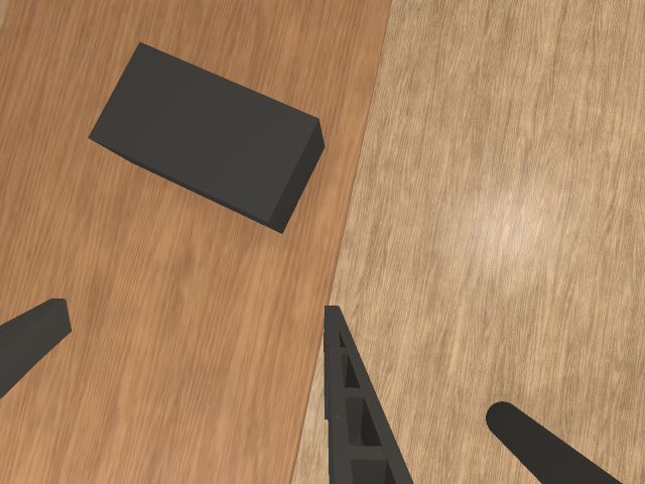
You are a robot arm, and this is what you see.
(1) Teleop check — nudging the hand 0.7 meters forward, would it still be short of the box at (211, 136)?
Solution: No
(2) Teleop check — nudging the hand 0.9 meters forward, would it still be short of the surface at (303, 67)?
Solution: No
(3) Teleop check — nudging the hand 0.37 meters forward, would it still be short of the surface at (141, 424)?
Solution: No
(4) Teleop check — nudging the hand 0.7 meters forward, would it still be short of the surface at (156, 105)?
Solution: No
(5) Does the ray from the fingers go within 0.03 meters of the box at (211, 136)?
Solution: No
